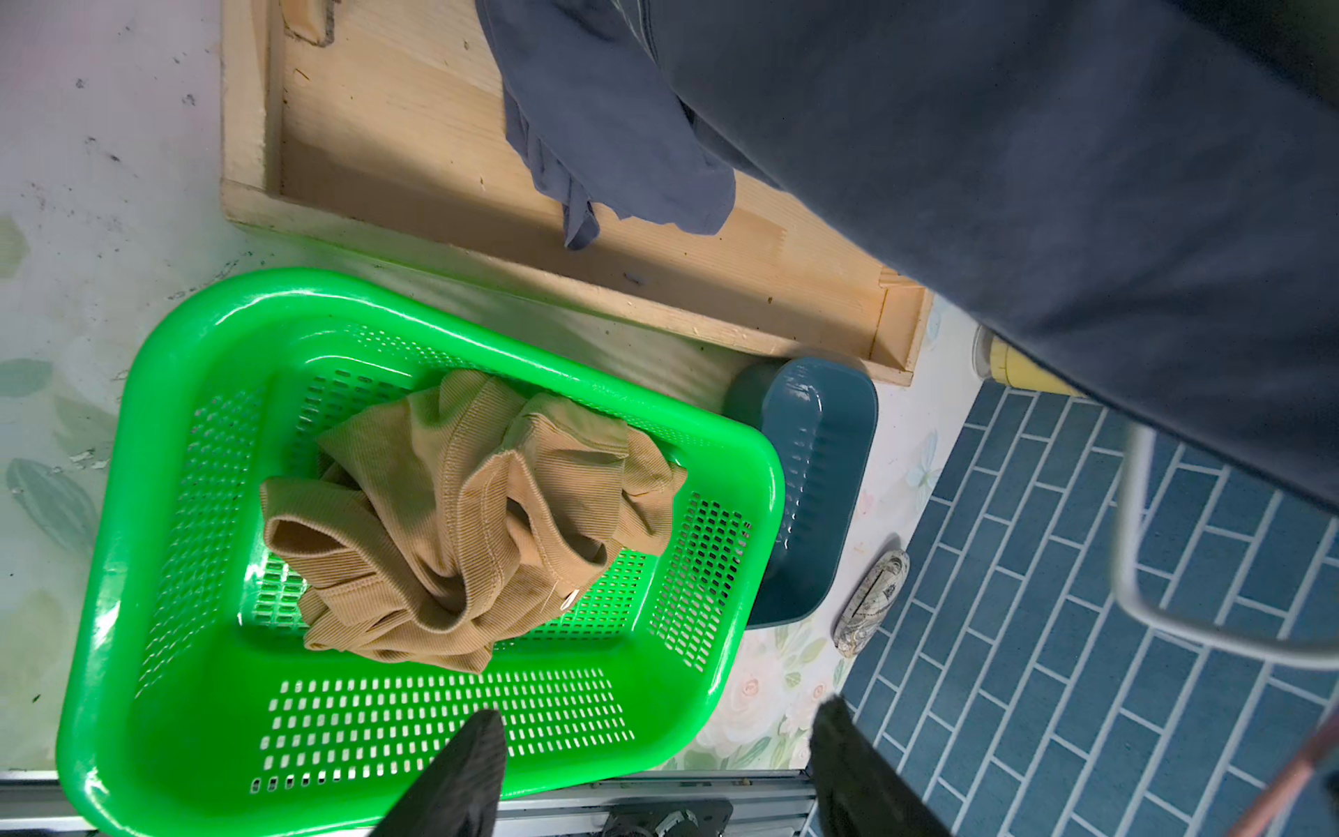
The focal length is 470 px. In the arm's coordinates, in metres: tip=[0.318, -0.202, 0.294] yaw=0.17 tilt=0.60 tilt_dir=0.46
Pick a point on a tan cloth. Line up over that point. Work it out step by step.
Tan cloth: at (481, 498)
Where the gripper would land: (454, 449)
Offset right in the image ≈ 0.009 m
Offset up in the image ≈ -0.024 m
Image right, in the arm's axes = (cos(yaw), sin(yaw)) = (cos(0.17), sin(0.17)) = (0.986, 0.169)
Image up, in the arm's axes = (-sin(yaw), cos(yaw)) = (-0.169, 0.986)
Move = offset right * image right + offset up * image up = 0.009 * (0.986, 0.169) + (-0.024) * (-0.169, 0.986) = (0.013, -0.022) m
Target = tip + move = (0.318, -0.202) + (0.013, -0.022) = (0.331, -0.224) m
Distance to move = sqrt(0.013^2 + (-0.022)^2) = 0.026 m
Lined up before the move (within 0.02 m)? 0.026 >= 0.02, so no
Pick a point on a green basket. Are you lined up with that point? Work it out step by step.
Green basket: at (225, 730)
Where the gripper would land: (454, 449)
Offset right in the image ≈ -0.127 m
Offset up in the image ≈ -0.133 m
Image right, in the arm's axes = (cos(yaw), sin(yaw)) = (cos(0.17), sin(0.17)) = (0.986, 0.169)
Image up, in the arm's axes = (-sin(yaw), cos(yaw)) = (-0.169, 0.986)
Move = offset right * image right + offset up * image up = -0.127 * (0.986, 0.169) + (-0.133) * (-0.169, 0.986) = (-0.103, -0.153) m
Target = tip + move = (0.318, -0.202) + (-0.103, -0.153) = (0.215, -0.355) m
Distance to move = sqrt((-0.103)^2 + (-0.153)^2) = 0.184 m
Lined up (within 0.02 m)? 0.184 >= 0.02, so no
